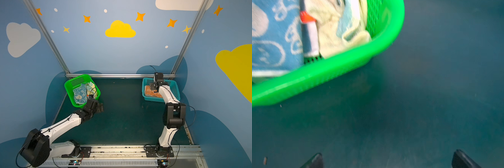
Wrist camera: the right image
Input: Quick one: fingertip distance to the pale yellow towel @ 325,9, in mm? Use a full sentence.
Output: The separation between the fingertips and the pale yellow towel @ 325,9 measures 217 millimetres.
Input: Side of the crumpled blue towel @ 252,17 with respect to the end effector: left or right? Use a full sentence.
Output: Horizontally, the crumpled blue towel @ 252,17 is offset from the gripper to the left.
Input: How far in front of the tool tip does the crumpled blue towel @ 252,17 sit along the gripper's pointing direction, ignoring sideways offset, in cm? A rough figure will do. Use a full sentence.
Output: The crumpled blue towel @ 252,17 lies ahead of the gripper tips, along the gripper axis, by 14 centimetres.
